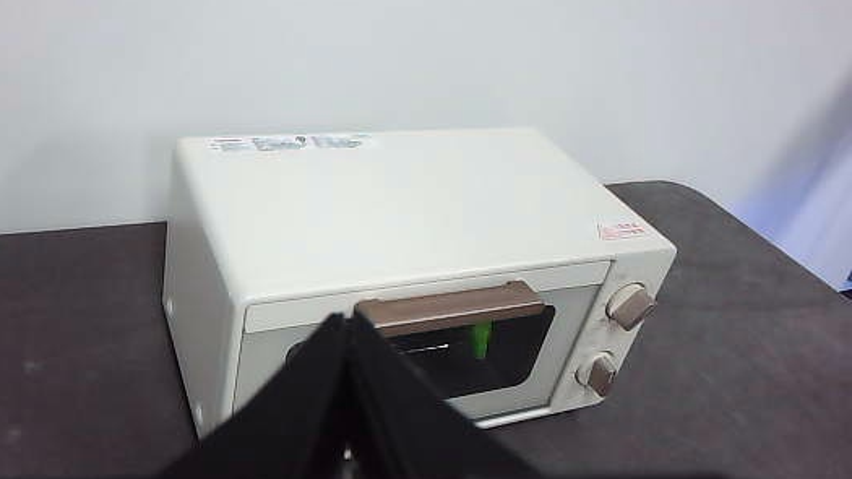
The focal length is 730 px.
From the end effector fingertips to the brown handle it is 379 mm.
